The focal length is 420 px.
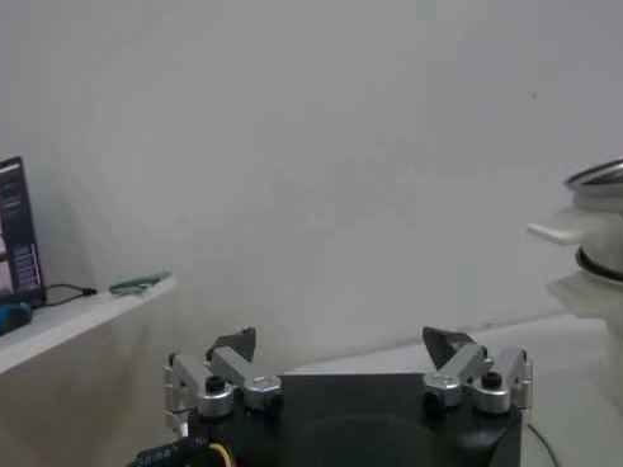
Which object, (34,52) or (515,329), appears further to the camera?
(34,52)

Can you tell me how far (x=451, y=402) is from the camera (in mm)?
153

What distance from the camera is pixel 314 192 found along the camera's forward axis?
0.674 m

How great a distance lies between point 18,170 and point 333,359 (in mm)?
615

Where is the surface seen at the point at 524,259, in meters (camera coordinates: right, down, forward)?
(0.321, 0.039, 0.617)

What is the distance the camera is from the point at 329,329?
0.698 meters

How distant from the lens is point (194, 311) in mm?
749

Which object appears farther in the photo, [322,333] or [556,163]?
[322,333]

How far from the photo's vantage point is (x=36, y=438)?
2.831 feet

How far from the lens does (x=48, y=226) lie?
79.6 cm

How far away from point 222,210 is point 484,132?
432 mm

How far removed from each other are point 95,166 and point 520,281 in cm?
74.5

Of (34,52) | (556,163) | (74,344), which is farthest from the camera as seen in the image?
(74,344)

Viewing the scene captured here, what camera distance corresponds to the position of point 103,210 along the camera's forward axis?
76.5cm

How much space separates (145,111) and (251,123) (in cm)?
19.6

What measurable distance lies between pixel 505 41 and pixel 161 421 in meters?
0.870

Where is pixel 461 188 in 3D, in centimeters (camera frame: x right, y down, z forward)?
(22.6, -6.8, 62.4)

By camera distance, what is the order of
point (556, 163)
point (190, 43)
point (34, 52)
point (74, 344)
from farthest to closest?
point (74, 344) → point (34, 52) → point (190, 43) → point (556, 163)

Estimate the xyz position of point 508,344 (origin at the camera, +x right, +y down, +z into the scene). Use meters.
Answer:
(0.270, 0.152, 0.562)

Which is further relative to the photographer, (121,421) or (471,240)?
(121,421)

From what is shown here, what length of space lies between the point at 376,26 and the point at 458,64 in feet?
0.441

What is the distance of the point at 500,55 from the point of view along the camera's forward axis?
1.929ft

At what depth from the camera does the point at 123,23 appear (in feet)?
2.326
